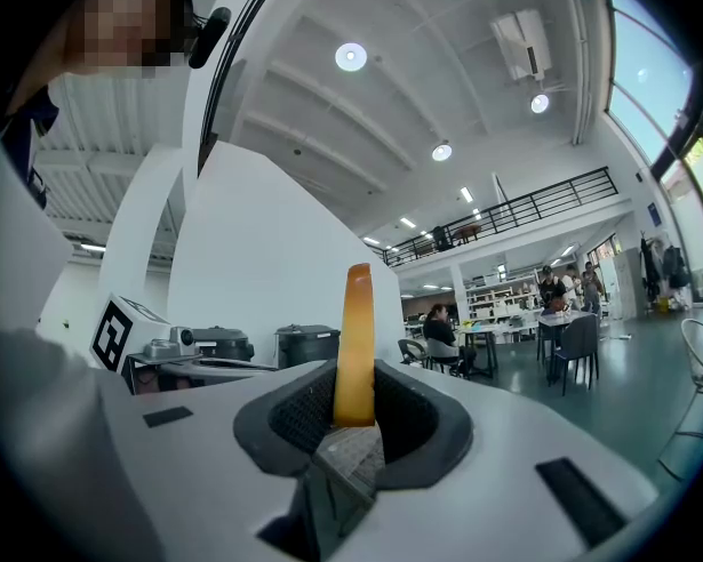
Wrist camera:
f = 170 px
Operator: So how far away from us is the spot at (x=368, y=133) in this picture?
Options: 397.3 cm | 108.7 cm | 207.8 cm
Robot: 397.3 cm
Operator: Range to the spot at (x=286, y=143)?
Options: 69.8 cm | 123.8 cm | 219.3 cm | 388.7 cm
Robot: 388.7 cm
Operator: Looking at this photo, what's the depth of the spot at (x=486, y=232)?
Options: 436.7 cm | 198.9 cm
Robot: 436.7 cm
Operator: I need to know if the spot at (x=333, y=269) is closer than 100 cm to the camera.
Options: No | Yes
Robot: No
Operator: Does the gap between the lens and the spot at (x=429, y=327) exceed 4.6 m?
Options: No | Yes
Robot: No
